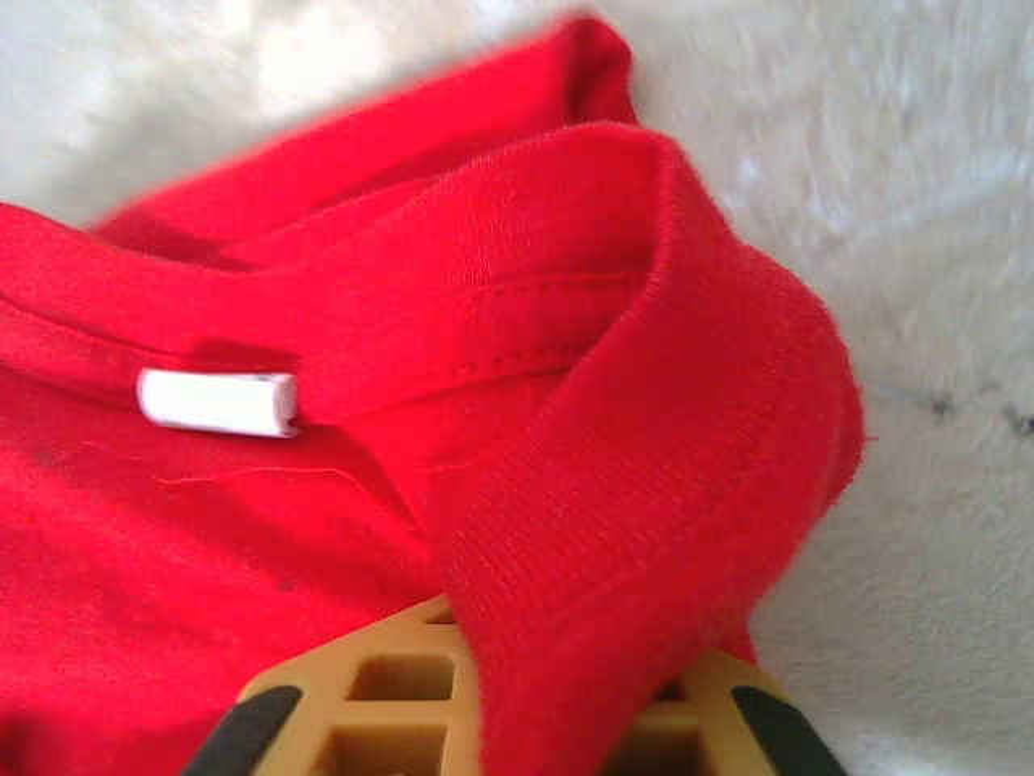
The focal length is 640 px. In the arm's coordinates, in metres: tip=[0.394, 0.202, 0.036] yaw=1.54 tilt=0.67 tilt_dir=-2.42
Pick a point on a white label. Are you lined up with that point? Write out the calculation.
White label: at (256, 404)
Spot straight below the gripper: (577, 575)
Gap right in the picture ≈ -0.044 m
Gap up in the picture ≈ 0.031 m
Picture right, in the arm's axes = (cos(yaw), sin(yaw)) = (cos(1.54), sin(1.54)) = (0.031, 1.000)
Picture up, in the arm's axes = (-sin(yaw), cos(yaw)) = (-1.000, 0.031)
Move = gap right * picture right + gap up * picture up = -0.044 * (0.031, 1.000) + 0.031 * (-1.000, 0.031) = (-0.032, -0.043) m
Goal = tip + move = (0.394, 0.202) + (-0.032, -0.043) = (0.362, 0.159) m
Distance to move = sqrt((-0.032)^2 + (-0.043)^2) = 0.054 m
Lined up (within 0.02 m)? 0.054 >= 0.02, so no
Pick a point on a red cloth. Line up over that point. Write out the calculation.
Red cloth: at (584, 416)
Spot straight below the gripper: (577, 575)
Gap right in the picture ≈ 0.019 m
Gap up in the picture ≈ 0.031 m
Picture right, in the arm's axes = (cos(yaw), sin(yaw)) = (cos(1.54), sin(1.54)) = (0.031, 1.000)
Picture up, in the arm's axes = (-sin(yaw), cos(yaw)) = (-1.000, 0.031)
Move = gap right * picture right + gap up * picture up = 0.019 * (0.031, 1.000) + 0.031 * (-1.000, 0.031) = (-0.030, 0.020) m
Goal = tip + move = (0.394, 0.202) + (-0.030, 0.020) = (0.364, 0.222) m
Distance to move = sqrt((-0.030)^2 + 0.020^2) = 0.036 m
Already lined up (within 0.02 m)? 0.036 >= 0.02, so no
